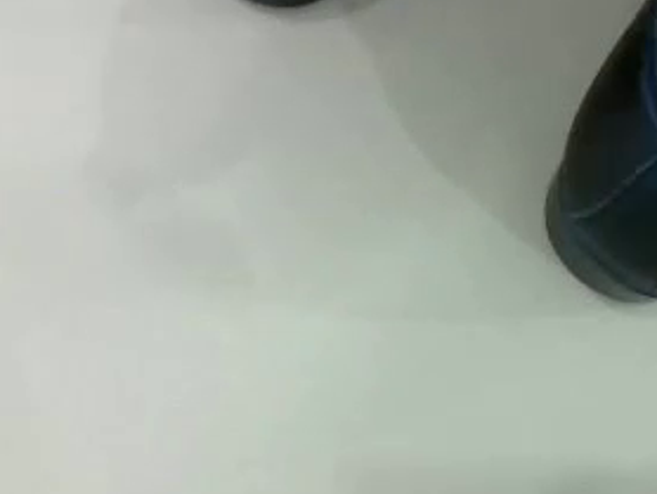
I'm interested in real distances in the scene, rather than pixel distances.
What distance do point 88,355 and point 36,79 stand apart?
0.098m

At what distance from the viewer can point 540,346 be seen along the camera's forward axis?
0.871 ft

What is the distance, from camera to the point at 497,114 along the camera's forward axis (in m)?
0.283

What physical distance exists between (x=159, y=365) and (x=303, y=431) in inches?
1.95

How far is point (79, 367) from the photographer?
0.862ft

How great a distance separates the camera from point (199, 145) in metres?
0.280

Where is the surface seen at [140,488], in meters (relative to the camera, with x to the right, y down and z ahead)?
(-0.059, 0.073, 0.254)

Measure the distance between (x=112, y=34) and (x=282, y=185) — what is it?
83 millimetres

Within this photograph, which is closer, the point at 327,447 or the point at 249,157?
the point at 327,447

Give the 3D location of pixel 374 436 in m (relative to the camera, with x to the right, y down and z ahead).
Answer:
(0.014, 0.058, 0.259)

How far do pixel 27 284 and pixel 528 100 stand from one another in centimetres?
17.7

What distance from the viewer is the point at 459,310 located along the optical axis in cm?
26.8

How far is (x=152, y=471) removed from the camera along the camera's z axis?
256 mm

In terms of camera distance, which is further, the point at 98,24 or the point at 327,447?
the point at 98,24

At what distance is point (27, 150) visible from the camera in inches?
10.98

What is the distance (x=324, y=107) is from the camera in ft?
0.929

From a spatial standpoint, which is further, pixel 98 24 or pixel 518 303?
pixel 98 24

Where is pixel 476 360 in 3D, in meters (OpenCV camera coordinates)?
(0.046, 0.035, 0.264)

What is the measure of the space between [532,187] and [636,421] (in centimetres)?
8.4

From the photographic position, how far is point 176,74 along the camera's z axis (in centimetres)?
28.5

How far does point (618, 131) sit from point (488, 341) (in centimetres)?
8.3
